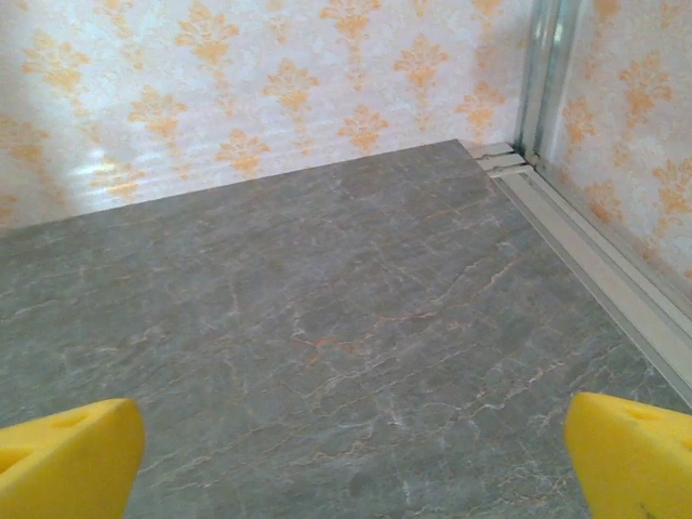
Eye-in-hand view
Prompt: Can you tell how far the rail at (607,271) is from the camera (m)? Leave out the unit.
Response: 0.352

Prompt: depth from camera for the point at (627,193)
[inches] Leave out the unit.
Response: 15.6

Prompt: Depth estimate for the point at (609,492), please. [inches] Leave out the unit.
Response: 3.1

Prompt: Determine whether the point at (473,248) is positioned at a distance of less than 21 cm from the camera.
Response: No

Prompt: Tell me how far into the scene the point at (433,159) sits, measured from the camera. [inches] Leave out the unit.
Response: 19.3

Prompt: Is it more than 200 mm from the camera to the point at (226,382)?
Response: Yes

